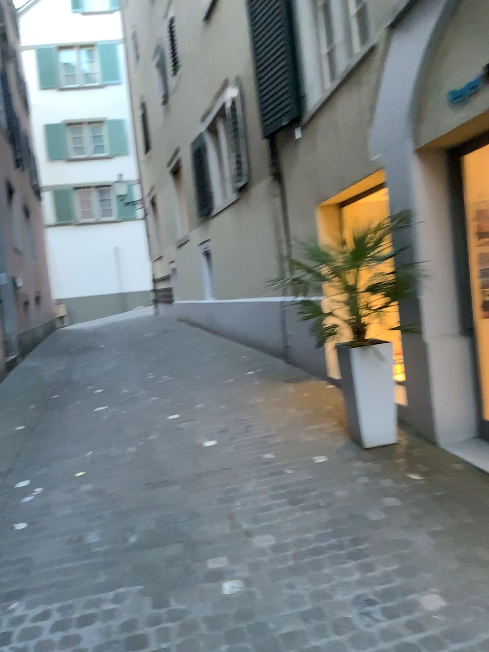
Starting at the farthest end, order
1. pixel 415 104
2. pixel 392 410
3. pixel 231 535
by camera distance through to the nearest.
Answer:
pixel 392 410 → pixel 415 104 → pixel 231 535

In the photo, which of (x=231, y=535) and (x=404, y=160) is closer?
(x=231, y=535)

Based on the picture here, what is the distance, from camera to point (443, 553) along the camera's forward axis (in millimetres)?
2402

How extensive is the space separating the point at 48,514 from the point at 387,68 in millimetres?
3508

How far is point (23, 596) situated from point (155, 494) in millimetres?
1019

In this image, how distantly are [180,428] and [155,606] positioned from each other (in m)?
2.39

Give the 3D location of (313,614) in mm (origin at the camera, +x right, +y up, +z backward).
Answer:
(268, -1132, -2082)

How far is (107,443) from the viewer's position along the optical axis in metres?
4.36

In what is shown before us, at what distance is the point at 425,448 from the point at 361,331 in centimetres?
88

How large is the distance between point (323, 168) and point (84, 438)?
308 cm

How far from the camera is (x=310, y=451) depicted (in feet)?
12.4

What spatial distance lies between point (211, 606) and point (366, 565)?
692 mm

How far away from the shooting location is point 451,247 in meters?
3.67

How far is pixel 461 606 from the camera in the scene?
79.9 inches

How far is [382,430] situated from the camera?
3.70m

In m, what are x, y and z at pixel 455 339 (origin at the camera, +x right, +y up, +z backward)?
(1.45, -0.14, -3.70)

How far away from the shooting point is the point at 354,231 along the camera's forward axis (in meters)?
3.97

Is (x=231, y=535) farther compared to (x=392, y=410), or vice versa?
(x=392, y=410)

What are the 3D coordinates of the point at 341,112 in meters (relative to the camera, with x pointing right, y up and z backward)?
(0.79, 1.66, -4.35)

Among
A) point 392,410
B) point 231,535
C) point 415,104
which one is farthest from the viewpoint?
point 392,410

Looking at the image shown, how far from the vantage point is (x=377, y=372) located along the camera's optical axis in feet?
12.0

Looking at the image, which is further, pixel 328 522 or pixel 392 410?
pixel 392 410

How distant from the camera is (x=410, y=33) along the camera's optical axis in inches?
132
